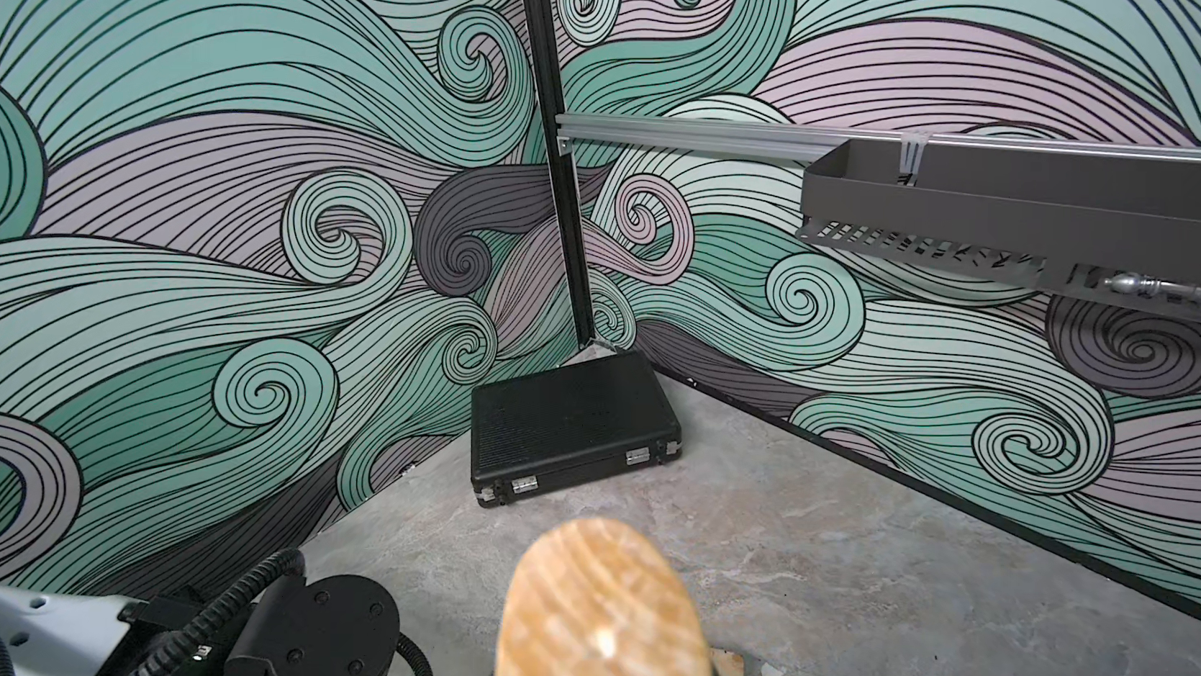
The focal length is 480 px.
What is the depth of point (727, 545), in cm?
60.7
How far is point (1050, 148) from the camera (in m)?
0.42
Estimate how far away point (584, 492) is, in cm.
69.4
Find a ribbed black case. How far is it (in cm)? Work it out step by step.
Location: (576, 423)
Edges: (472, 449), (667, 400)
Size in the image = √((667 - 472)² + (449 - 400)²) = 201 px
Real size ≈ 29.8 cm
Distance = focal length · real size / size in the image = 480 · 29.8 / 201 = 71.2 cm
